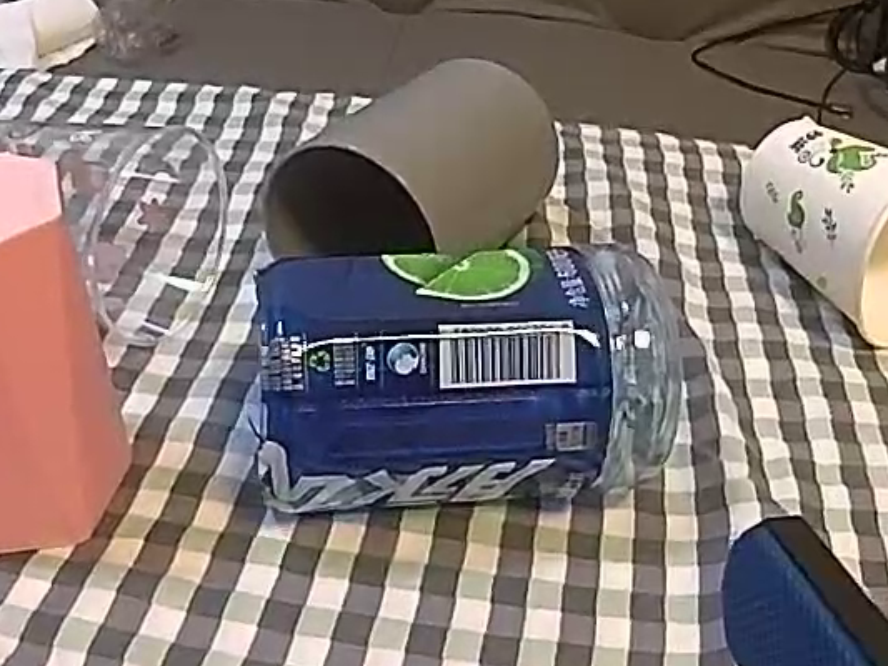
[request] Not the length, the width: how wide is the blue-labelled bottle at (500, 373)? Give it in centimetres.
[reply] Side to side, the width of the blue-labelled bottle at (500, 373) is about 6.4 centimetres.
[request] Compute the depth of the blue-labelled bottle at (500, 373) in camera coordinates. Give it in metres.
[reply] The blue-labelled bottle at (500, 373) appears at a camera distance of 0.248 metres.
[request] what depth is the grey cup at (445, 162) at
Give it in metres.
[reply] The grey cup at (445, 162) lies at roughly 0.327 metres from the camera.
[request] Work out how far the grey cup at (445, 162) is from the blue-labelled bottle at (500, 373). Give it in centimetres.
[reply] The straight-line distance between the grey cup at (445, 162) and the blue-labelled bottle at (500, 373) is 9.7 centimetres.
